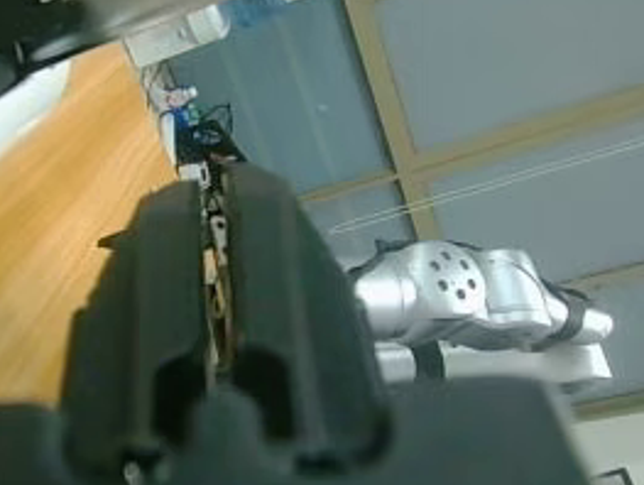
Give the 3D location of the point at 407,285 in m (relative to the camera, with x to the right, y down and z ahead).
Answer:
(0.062, 0.032, 0.555)

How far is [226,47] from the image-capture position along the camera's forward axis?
2.887 m

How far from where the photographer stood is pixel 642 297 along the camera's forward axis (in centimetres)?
343.3

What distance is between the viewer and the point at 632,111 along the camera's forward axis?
305.2cm

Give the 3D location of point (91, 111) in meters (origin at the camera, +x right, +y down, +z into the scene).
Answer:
(-0.270, -0.156, 0.829)

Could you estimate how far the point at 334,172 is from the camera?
3.134 metres

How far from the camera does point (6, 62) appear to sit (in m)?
0.224

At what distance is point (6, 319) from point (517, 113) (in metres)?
2.750

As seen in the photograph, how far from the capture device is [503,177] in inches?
124.88

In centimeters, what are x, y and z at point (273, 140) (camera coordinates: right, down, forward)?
(-20.7, -42.7, 306.4)

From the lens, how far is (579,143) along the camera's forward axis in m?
3.108

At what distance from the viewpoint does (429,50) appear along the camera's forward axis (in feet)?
9.596

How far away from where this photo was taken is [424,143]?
10.144 ft

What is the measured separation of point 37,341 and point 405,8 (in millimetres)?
2527
